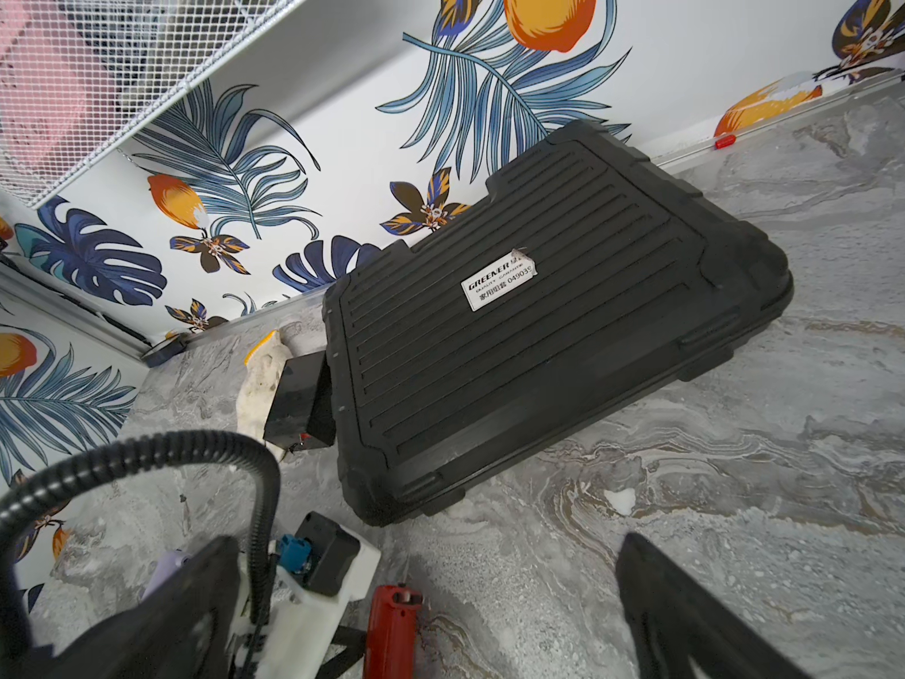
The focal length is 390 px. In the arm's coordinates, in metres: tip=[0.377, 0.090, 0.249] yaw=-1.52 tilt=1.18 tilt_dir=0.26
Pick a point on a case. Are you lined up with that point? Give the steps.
Case: at (524, 317)
Where the gripper would land if it went straight down: (588, 629)
Offset right in the picture ≈ 0.007 m, after correcting for the viewing angle (in raw pixels, the point is left of the landing spot)
Offset up in the picture ≈ 0.195 m
Picture right, in the arm's axes = (cos(yaw), sin(yaw)) = (cos(-1.52), sin(-1.52)) = (0.051, -0.999)
Picture up, in the arm's axes = (-sin(yaw), cos(yaw)) = (0.999, 0.051)
Move = offset right × picture right + offset up × picture up = 0.007 × (0.051, -0.999) + 0.195 × (0.999, 0.051) = (0.195, 0.003) m
Target = tip + move = (0.377, 0.090) + (0.195, 0.003) = (0.572, 0.093) m
Length of the move = √(0.195² + 0.003²) = 0.195 m
Lined up (within 0.02 m)? 0.195 ≥ 0.02, so no
